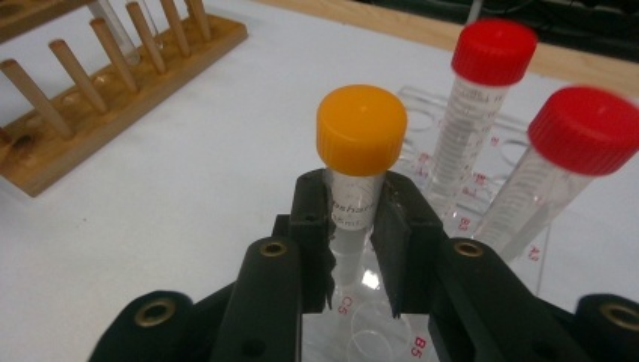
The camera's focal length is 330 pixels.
the orange cap distance to camera: 59 mm.
object width the orange cap: 16 mm.
